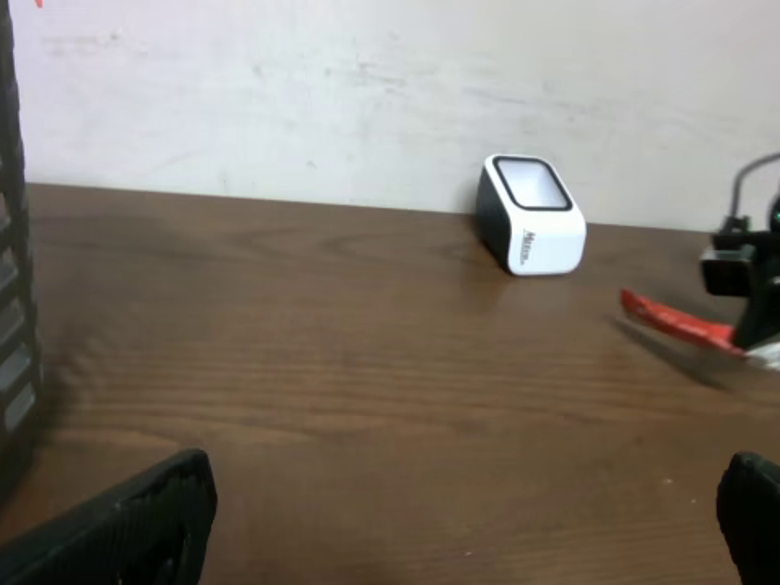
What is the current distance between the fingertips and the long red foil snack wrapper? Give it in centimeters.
36.6
